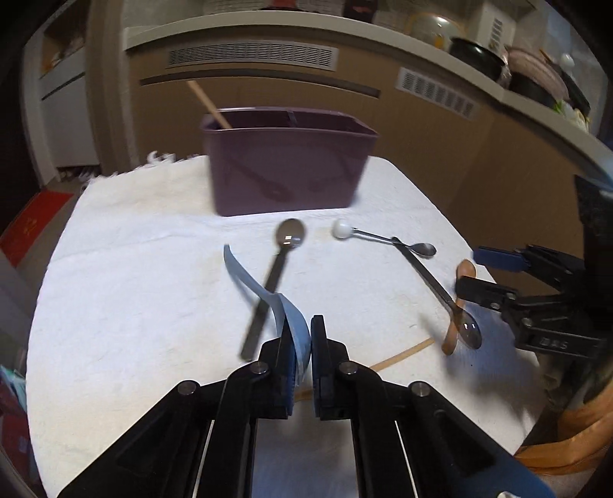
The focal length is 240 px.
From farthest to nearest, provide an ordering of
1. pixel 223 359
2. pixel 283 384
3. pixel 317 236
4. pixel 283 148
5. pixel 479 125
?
pixel 479 125 → pixel 317 236 → pixel 283 148 → pixel 223 359 → pixel 283 384

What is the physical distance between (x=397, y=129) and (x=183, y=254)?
73.6 centimetres

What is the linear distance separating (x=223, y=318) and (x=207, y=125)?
0.177m

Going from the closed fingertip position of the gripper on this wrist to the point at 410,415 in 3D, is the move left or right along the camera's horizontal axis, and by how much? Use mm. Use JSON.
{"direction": "right", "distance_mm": 34}

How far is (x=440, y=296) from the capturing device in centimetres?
22.5

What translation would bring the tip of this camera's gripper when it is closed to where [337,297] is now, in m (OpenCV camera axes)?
(0.028, -0.002, 0.074)

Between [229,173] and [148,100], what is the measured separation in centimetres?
85.2

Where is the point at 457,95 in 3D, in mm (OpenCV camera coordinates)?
(489, -529, 497)

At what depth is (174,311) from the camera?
0.169 m

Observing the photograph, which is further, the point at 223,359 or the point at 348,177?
the point at 348,177

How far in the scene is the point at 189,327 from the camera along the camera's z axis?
16.3 cm

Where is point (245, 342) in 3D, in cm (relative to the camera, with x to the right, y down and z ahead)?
(-4.4, 6.1, 16.4)

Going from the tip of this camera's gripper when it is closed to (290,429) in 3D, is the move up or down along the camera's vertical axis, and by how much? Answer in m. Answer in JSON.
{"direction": "down", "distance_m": 0.077}

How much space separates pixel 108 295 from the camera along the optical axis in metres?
0.160

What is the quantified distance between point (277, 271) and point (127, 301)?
0.143m

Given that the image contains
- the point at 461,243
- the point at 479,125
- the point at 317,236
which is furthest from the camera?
the point at 479,125

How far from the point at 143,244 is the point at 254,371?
20.7cm

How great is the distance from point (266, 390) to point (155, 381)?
11.9cm

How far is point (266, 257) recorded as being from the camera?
222mm

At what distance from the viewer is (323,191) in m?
0.271

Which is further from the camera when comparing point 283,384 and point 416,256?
point 416,256

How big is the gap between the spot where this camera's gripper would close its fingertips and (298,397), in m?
0.060

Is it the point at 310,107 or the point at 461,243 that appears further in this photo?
the point at 310,107

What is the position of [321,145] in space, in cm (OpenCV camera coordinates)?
(1.7, -11.7, 22.0)

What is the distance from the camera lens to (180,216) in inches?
9.45

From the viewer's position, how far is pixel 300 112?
0.255 meters

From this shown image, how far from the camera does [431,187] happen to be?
774 millimetres
